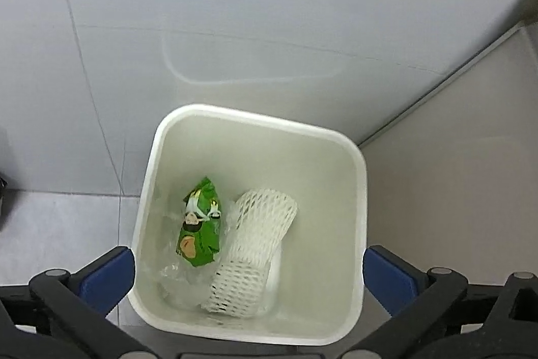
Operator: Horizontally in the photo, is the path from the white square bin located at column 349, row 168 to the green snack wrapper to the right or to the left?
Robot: Left.
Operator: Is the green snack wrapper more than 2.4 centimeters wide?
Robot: Yes.
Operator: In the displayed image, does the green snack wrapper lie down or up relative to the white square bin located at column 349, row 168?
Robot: Down.
